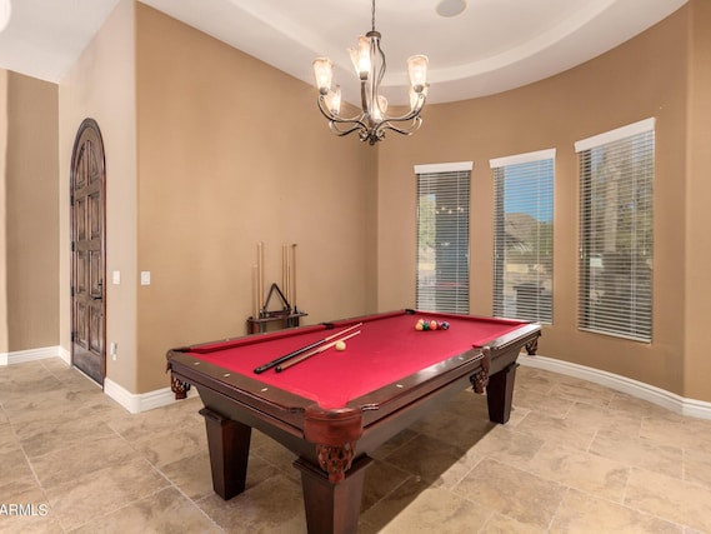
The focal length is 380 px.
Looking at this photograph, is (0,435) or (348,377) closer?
(348,377)

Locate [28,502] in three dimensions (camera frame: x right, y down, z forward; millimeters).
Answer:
(-1714, 1231, 2019)

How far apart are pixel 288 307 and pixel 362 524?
259 centimetres

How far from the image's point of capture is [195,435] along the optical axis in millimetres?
2736

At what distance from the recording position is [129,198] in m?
3.19

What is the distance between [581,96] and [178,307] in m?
4.58

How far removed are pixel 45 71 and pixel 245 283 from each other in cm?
354

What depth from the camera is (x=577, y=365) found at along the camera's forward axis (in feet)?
13.4

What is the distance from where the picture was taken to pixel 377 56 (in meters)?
4.31

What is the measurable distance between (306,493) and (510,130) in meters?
4.55

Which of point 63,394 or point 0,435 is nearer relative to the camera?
point 0,435

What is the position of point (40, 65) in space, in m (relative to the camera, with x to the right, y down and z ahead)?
(-3.52, -2.25, 4.31)

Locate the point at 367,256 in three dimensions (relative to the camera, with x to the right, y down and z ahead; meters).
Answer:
(0.18, -0.14, 5.37)

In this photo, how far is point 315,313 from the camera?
459 centimetres

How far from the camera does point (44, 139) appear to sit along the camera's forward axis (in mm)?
4754

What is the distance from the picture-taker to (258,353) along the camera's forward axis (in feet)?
7.01

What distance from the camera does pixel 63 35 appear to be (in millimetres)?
3708

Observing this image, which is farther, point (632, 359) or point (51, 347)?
point (51, 347)

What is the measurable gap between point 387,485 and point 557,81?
4.43 metres

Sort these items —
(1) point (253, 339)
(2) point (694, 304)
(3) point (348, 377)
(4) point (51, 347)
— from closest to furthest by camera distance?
(3) point (348, 377) → (1) point (253, 339) → (2) point (694, 304) → (4) point (51, 347)

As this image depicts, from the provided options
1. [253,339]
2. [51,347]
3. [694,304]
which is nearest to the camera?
[253,339]

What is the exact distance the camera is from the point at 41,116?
15.5 ft

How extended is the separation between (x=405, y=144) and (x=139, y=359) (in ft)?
13.3
